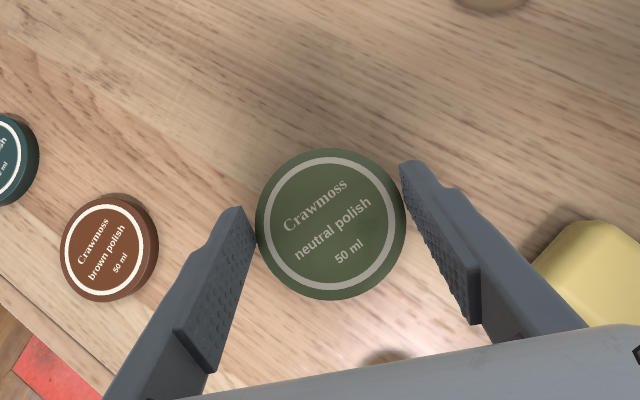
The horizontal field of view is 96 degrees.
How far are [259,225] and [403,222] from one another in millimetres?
70

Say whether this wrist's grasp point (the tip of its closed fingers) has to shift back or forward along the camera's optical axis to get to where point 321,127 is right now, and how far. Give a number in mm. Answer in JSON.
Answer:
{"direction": "forward", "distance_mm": 53}

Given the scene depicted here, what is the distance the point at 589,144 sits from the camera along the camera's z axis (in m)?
0.172

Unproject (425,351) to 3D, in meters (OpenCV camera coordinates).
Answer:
(0.064, 0.092, 0.176)

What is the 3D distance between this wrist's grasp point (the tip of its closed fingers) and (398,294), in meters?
0.084

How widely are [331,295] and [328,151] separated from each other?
0.227 ft

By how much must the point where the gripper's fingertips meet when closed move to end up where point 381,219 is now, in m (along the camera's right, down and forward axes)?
(0.027, 0.009, -0.009)

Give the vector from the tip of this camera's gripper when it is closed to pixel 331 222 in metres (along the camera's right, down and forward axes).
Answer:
(0.004, 0.011, -0.006)

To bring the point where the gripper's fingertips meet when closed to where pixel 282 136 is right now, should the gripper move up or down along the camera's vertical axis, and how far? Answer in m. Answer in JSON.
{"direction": "up", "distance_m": 0.044}

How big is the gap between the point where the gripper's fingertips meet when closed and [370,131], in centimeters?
7.3

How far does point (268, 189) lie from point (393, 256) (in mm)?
69

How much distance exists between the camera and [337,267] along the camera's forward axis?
13.8 centimetres

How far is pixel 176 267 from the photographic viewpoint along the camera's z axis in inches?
8.14

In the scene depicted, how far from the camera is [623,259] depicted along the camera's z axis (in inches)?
5.52

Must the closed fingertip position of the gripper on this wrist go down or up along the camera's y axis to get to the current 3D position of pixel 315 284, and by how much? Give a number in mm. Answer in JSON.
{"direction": "down", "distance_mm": 41}

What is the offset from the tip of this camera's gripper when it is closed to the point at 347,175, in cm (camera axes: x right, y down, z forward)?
(1.2, -1.2, -0.5)

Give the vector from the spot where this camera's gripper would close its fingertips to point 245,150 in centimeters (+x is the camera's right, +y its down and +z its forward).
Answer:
(-5.4, -3.5, 6.0)

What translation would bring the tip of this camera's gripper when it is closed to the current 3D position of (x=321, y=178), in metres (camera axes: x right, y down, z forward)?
(-0.001, -0.010, -0.003)

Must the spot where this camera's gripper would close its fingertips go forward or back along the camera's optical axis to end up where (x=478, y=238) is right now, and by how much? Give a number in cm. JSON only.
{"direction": "back", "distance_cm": 7.0}

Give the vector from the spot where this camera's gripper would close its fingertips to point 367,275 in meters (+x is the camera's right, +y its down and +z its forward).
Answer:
(0.021, 0.035, -0.011)
